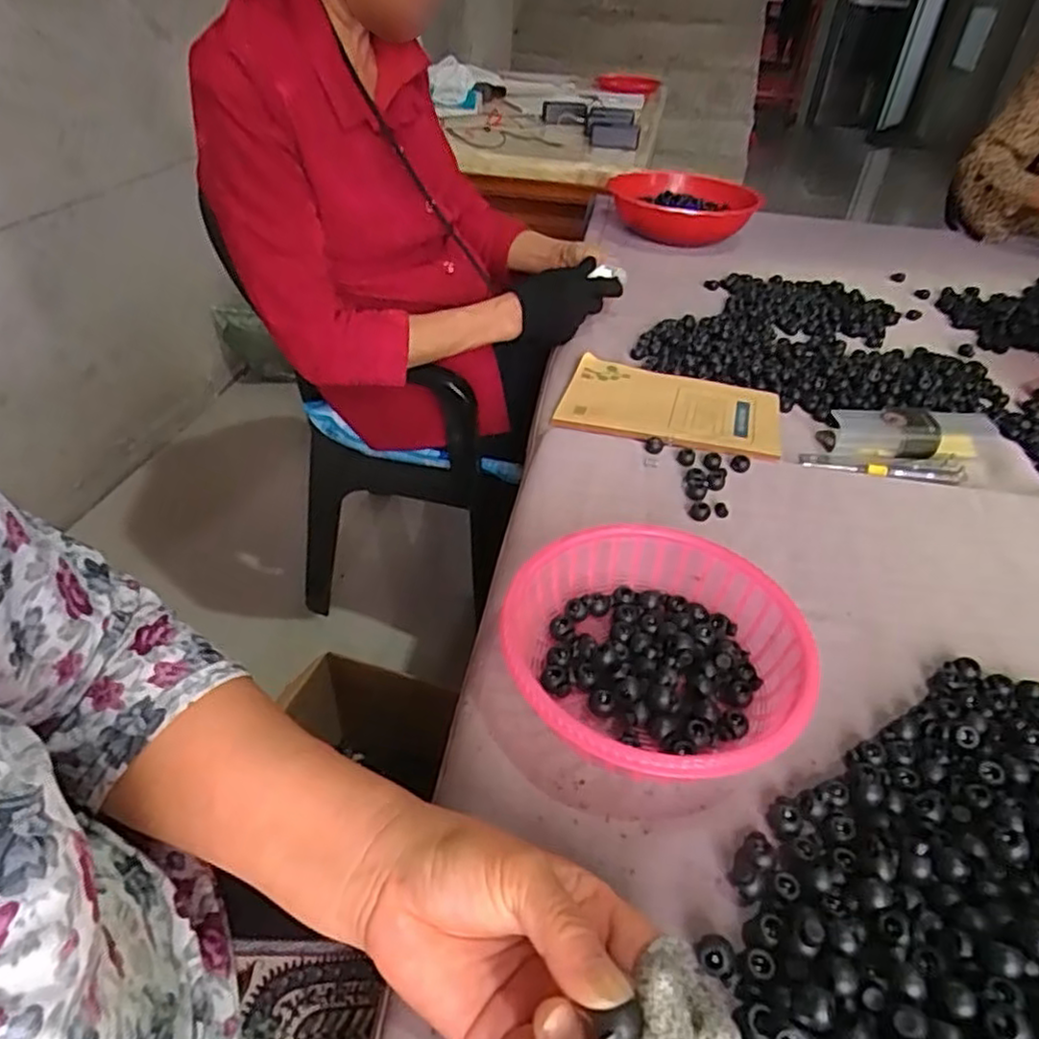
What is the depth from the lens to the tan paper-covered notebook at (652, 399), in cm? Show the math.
Edges: (564, 389), (780, 427)
True size across the line of sight ≈ 21.6 cm
Size in the image = √((780 − 564)² + (427 − 389)²) = 219 px
Focal length ≈ 690 px
Distance from the camera = focal length × true size / size in the image = 690 × 21.6 / 219 = 68.1 cm
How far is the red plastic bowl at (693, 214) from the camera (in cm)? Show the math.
Edges: (606, 184), (760, 208)
True size across the line of sight ≈ 25.4 cm
Size in the image = √((760 − 606)² + (208 − 184)²) = 156 px
Distance from the camera = focal length × true size / size in the image = 690 × 25.4 / 156 = 112.3 cm
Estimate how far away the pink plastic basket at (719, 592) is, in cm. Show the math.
Edges: (500, 650), (819, 650)
True size across the line of sight ≈ 18.4 cm
Size in the image = 819 − 500 = 319 px
Distance from the camera = focal length × true size / size in the image = 690 × 18.4 / 319 = 39.8 cm
